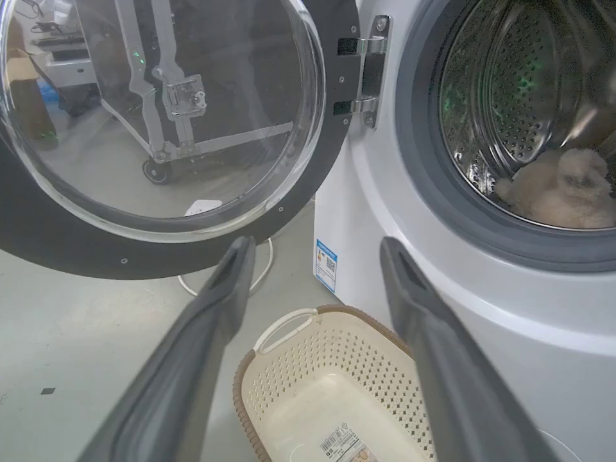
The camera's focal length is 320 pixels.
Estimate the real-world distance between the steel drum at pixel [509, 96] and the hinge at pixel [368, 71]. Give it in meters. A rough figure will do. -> about 0.40 m
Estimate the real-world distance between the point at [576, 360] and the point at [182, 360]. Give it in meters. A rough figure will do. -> about 0.41 m
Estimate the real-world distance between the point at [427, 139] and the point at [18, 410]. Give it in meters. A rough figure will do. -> about 0.80 m
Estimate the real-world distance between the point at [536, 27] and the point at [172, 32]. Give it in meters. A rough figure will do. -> about 0.63 m
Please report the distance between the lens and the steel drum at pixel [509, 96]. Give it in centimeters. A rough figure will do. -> about 63 cm
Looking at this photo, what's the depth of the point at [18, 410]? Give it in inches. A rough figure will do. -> about 20 in
